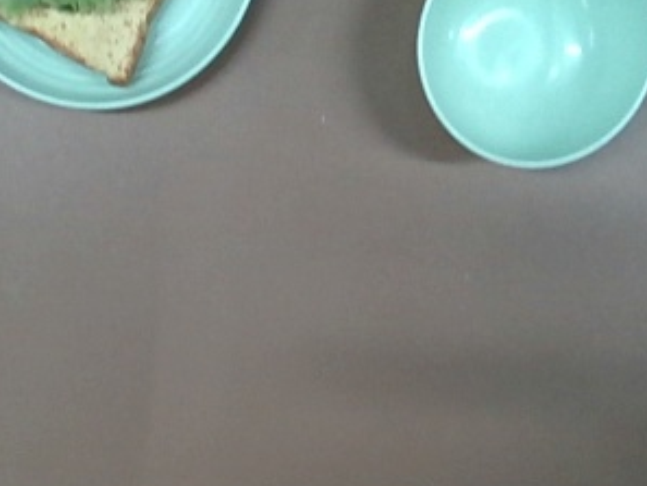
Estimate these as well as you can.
- Hey, which is nearer the camera, the point at (147, 11) or the point at (482, 484)?
- The point at (147, 11).
- Is the gap between the camera and the point at (123, 419) smaller than 240 mm? (yes/no)
- No.
- How far away does the point at (452, 64) sit from the point where this was shot?
- 519 mm.
- What's the distance between the point at (131, 378) and the point at (147, 11)?
- 228 mm.
- How far does the camera sit from the point at (131, 378)?
- 540 mm.
- Distance of the point at (452, 64) relative to the point at (345, 290)?
- 152 mm.
